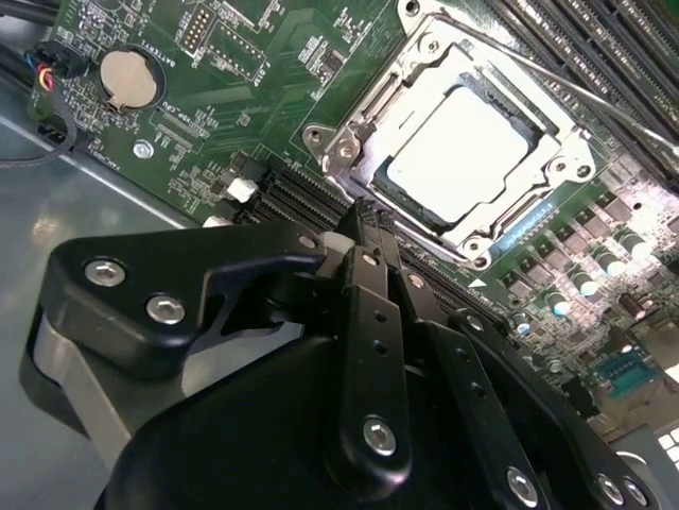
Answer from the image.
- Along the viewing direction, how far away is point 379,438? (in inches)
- It's 2.5 inches away.
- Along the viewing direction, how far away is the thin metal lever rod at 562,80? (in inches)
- It's 5.9 inches away.
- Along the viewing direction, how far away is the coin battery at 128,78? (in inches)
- It's 5.9 inches away.
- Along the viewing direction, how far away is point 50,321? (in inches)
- It's 2.7 inches away.
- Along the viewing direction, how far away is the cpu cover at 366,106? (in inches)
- It's 6.0 inches away.
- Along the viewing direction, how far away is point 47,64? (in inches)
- It's 5.4 inches away.
